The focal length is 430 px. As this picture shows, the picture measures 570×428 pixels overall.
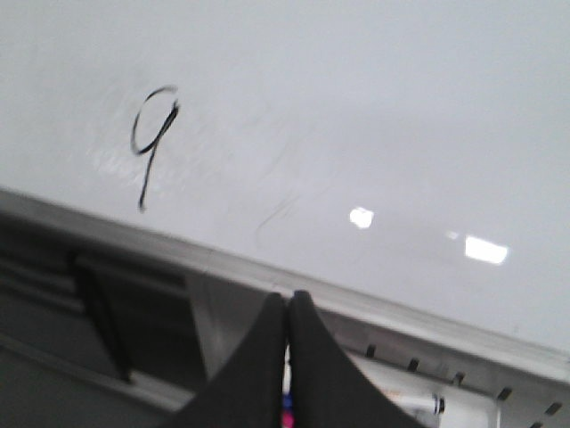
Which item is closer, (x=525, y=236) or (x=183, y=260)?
(x=525, y=236)

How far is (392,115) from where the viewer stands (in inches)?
11.58

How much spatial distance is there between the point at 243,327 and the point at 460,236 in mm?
272

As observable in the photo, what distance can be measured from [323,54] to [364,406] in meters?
0.27

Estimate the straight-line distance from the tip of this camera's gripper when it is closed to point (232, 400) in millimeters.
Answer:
50

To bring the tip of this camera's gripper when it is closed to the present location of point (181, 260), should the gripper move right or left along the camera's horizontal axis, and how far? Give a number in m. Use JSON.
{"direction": "left", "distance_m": 0.084}

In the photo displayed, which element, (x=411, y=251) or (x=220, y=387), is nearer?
(x=220, y=387)

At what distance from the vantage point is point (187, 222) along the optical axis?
340 millimetres

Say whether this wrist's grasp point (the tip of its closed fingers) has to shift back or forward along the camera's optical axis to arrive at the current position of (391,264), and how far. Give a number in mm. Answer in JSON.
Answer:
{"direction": "forward", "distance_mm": 181}

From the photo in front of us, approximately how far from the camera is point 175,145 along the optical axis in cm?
34.0

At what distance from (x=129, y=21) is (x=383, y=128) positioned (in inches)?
8.48

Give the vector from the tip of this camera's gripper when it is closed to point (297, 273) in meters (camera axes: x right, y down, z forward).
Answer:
(0.006, 0.018, 0.199)

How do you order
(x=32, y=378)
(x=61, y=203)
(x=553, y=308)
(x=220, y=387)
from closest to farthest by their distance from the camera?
(x=220, y=387) → (x=553, y=308) → (x=61, y=203) → (x=32, y=378)

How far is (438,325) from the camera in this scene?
290mm

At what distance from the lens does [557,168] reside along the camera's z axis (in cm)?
26.9

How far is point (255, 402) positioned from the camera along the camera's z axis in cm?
6.7

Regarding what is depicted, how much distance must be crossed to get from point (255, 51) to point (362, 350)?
11.50 inches

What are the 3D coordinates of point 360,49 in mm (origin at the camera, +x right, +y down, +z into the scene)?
(49, -105, 297)

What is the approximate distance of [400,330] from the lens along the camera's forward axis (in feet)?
0.96

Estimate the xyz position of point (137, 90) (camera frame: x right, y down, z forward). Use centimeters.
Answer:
(-11.9, -9.0, 34.7)

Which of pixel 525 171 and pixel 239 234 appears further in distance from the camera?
pixel 239 234

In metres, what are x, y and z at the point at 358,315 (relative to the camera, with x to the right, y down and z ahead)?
(0.048, 0.076, 0.301)

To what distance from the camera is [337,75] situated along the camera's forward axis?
0.30 meters

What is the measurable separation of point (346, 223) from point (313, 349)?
0.730 ft

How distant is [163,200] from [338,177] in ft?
0.46

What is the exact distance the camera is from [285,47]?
31.2cm

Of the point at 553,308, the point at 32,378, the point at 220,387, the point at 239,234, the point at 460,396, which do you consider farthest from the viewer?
the point at 32,378
